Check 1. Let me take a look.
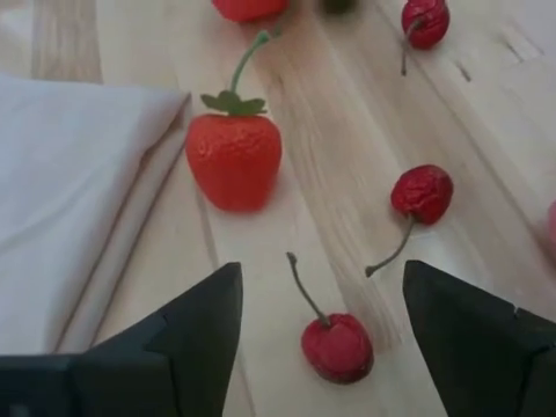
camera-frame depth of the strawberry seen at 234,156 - 5.6 inches
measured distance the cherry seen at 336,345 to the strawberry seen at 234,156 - 3.0 inches
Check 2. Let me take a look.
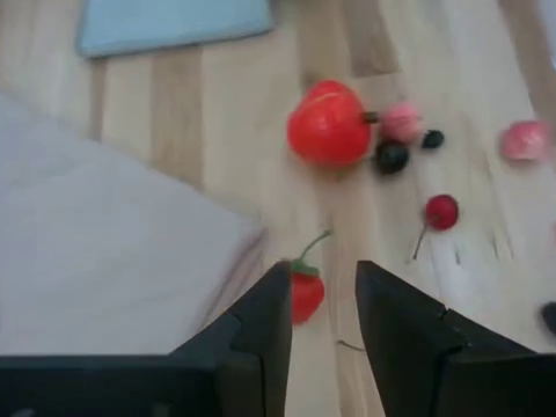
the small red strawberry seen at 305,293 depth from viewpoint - 9.1 inches
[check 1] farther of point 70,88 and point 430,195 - point 70,88
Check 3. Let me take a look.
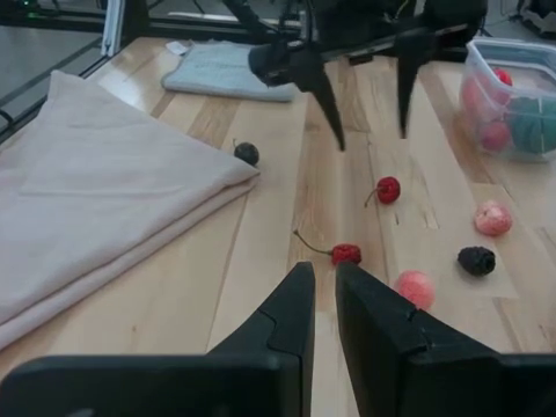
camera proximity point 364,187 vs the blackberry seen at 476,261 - the blackberry seen at 476,261
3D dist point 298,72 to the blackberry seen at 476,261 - 8.1 inches
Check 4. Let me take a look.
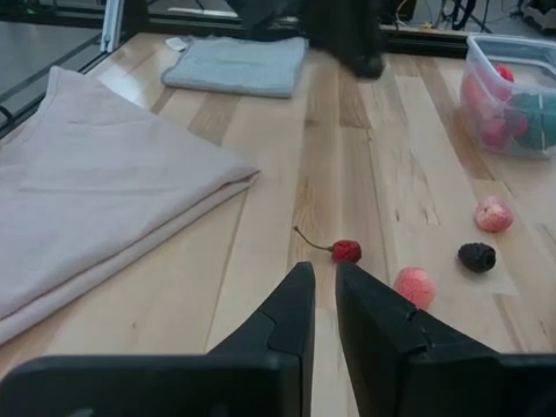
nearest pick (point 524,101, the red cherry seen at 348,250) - the red cherry seen at 348,250
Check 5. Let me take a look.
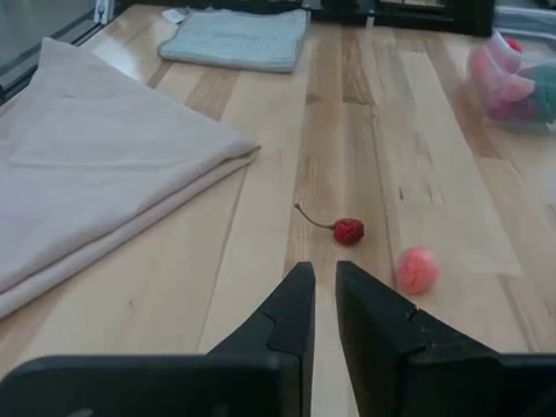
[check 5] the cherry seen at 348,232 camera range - 10.8 inches
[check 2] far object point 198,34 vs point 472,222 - point 198,34
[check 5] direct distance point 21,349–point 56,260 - 2.3 inches
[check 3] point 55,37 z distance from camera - 28.6 inches
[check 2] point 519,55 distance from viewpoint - 11.5 inches
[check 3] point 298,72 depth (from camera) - 12.3 inches
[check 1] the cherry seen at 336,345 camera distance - 4.8 inches
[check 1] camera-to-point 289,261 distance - 6.0 inches
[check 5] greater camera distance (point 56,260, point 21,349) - point 56,260
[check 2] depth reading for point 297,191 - 11.3 inches
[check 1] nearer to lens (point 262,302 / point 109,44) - point 262,302
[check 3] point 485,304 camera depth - 10.4 inches
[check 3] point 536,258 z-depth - 11.8 inches
